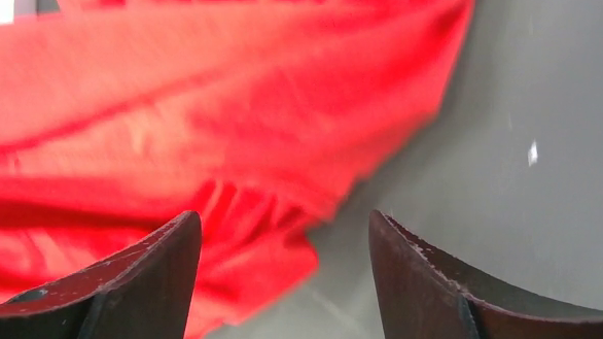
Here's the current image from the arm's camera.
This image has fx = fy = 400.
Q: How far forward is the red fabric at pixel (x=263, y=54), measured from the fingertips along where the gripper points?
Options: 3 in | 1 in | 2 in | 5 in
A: 2 in
